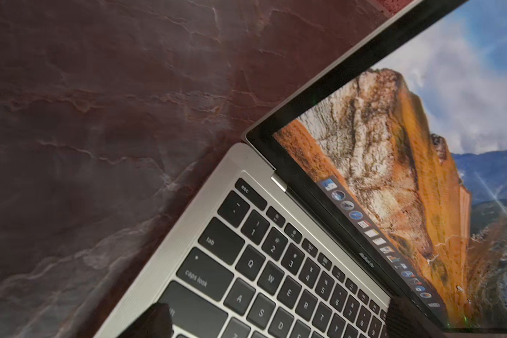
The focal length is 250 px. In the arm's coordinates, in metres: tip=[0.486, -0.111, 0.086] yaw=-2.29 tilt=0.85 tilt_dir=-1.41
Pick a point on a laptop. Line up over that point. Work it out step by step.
Laptop: at (433, 180)
Where the gripper would land: (216, 278)
Offset right in the picture ≈ 0.102 m
Offset up in the picture ≈ 0.053 m
Picture right, in the arm's axes = (cos(yaw), sin(yaw)) = (cos(-2.29), sin(-2.29)) = (-0.659, -0.752)
Picture up, in the arm's axes = (-sin(yaw), cos(yaw)) = (0.752, -0.659)
Move = offset right × picture right + offset up × picture up = 0.102 × (-0.659, -0.752) + 0.053 × (0.752, -0.659) = (-0.027, -0.112) m
Goal = tip + move = (0.486, -0.111) + (-0.027, -0.112) = (0.459, -0.223) m
Distance to move = √((-0.027)² + (-0.112)²) = 0.115 m
Lined up before moving (within 0.02 m)? 0.115 ≥ 0.02, so no
